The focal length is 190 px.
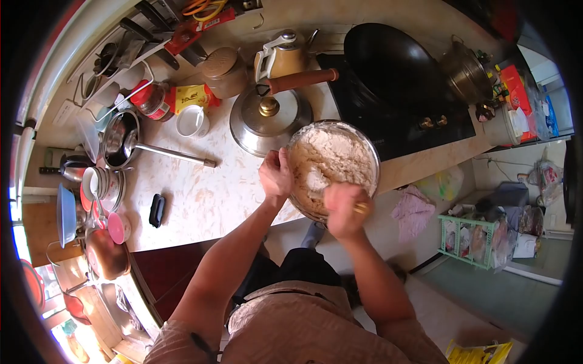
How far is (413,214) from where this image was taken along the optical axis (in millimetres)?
1086

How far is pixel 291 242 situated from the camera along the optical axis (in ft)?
3.974

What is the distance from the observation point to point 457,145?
0.495 meters

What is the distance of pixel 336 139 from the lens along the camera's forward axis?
0.428 metres

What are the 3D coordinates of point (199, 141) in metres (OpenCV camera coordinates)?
(-0.292, -0.123, 0.508)

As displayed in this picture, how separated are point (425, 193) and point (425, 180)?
0.105 metres

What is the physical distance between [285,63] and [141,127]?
0.580m

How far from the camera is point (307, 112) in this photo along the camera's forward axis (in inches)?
19.98

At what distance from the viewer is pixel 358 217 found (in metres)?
0.247

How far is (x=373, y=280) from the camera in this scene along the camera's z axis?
0.884 feet

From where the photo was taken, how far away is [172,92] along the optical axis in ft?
1.562

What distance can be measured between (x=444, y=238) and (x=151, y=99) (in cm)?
166.8

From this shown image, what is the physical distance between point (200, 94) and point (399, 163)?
2.221ft

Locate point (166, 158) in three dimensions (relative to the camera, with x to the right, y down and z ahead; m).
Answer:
(-0.426, -0.078, 0.510)

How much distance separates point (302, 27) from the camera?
428 millimetres

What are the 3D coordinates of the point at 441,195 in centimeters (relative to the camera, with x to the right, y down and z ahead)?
(86.0, 7.9, 85.4)

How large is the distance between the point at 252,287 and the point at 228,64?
61.0cm
